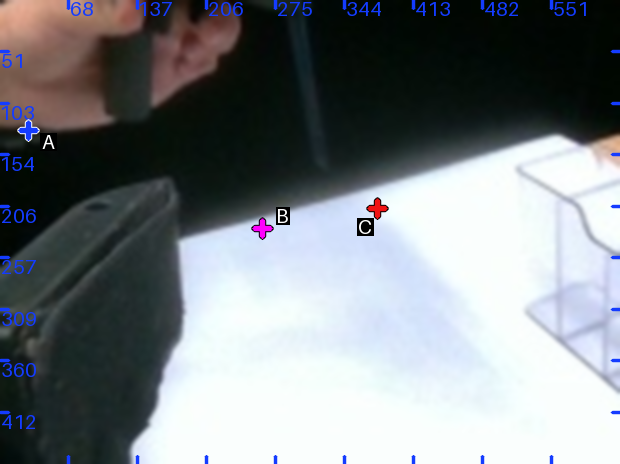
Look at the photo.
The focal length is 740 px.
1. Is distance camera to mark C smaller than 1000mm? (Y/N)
Y
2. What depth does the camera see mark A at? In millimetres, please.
Around 408mm
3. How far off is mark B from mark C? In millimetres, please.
Around 99mm
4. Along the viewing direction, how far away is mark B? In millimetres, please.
Around 633mm
